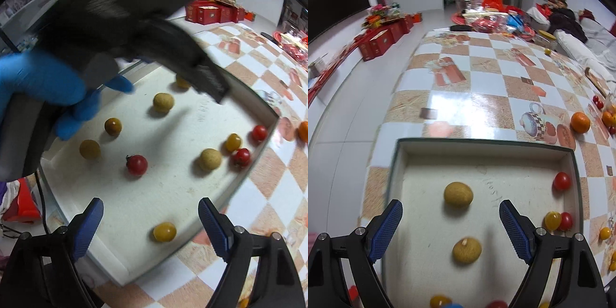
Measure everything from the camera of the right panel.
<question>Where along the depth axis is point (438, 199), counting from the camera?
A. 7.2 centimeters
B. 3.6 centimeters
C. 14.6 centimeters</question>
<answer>C</answer>
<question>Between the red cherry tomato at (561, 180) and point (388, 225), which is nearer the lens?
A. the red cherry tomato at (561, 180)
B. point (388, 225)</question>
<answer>B</answer>
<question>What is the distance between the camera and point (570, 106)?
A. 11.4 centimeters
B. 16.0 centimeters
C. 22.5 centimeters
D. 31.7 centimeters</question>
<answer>C</answer>
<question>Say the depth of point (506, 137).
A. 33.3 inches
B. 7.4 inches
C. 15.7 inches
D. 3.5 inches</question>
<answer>B</answer>
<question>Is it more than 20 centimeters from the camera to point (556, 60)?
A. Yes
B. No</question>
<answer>A</answer>
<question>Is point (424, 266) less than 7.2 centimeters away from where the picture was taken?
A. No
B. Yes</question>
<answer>A</answer>
